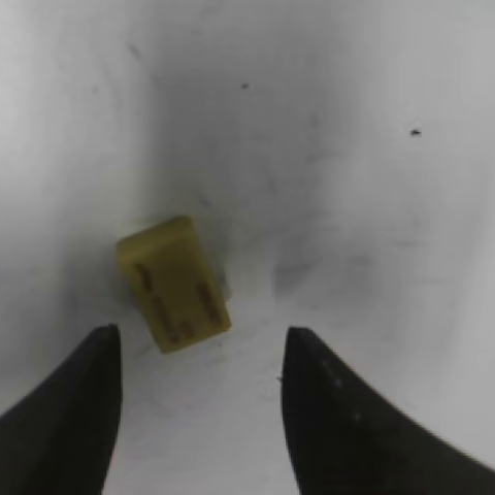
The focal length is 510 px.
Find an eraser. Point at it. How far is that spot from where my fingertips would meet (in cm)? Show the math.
Where the fingertips would meet: pixel (202, 377), depth ≈ 12.0 cm
Eraser: pixel (173, 283), depth ≈ 13.8 cm
Forward = object depth - fingertip depth = 13.8 - 12.0 = 1.8 cm
Right of the fingertips ≈ -0.8 cm
Down from the fingertips ≈ -2.0 cm
Distance = sqrt(forward^2 + right^2 + down^2) = sqrt(1.8^2 + (-0.8)^2 + (-2.0)^2) = 2.8 cm
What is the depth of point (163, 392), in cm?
16.5
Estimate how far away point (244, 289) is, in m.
0.153
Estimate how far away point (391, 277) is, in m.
0.158
